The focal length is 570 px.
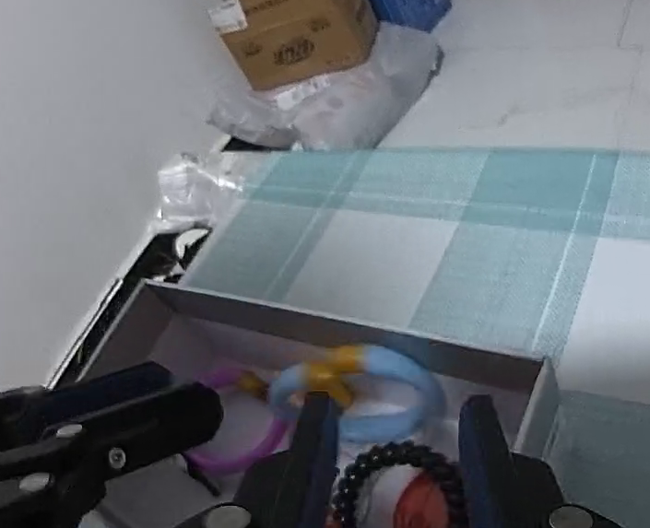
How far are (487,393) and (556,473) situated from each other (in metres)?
0.038

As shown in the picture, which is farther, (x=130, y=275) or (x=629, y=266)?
(x=130, y=275)

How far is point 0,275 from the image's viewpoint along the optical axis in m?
0.879

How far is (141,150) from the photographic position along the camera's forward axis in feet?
3.478

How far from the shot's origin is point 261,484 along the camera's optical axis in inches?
3.56

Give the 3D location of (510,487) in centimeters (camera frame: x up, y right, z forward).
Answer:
(-3.7, 3.0, 8.4)

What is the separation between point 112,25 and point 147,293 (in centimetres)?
90.5

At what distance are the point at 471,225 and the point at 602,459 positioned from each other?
0.132 metres

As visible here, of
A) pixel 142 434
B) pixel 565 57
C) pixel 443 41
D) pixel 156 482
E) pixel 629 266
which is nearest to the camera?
pixel 142 434

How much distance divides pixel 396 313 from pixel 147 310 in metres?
0.113

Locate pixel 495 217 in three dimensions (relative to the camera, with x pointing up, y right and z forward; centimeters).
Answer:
(2.2, 8.1, 26.3)

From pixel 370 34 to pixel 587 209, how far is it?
37.02 inches

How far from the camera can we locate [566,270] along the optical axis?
0.226m

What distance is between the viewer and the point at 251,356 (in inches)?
9.70

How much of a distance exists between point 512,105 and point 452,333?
86.1 cm

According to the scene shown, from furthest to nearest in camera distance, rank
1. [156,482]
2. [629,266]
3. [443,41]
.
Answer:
[443,41]
[156,482]
[629,266]

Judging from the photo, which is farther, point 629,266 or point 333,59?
point 333,59

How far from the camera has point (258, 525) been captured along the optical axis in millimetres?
79

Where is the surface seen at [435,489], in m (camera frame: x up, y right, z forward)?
(-0.078, 0.037, 0.184)

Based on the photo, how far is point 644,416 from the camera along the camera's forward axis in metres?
0.171

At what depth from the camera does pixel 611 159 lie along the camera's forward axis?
0.252m

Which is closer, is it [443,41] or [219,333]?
[219,333]

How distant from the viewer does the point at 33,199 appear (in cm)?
90.7
